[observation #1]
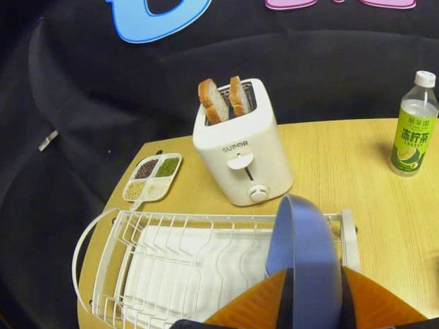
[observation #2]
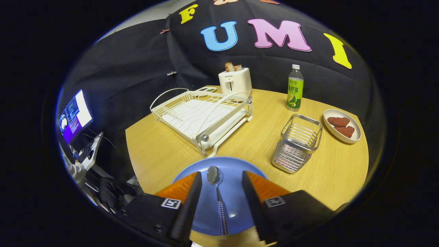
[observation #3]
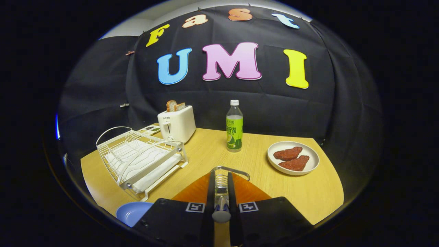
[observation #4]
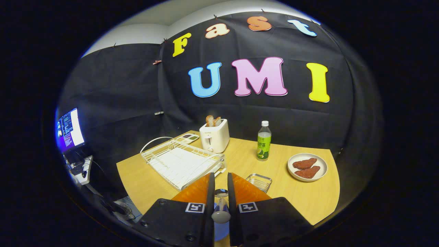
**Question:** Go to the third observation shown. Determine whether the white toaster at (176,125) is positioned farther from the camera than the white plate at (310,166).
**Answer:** yes

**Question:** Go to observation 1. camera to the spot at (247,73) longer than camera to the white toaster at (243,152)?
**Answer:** yes

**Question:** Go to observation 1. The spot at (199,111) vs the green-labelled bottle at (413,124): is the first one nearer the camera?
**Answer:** no

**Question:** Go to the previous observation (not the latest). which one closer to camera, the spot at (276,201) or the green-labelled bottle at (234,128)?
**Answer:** the spot at (276,201)

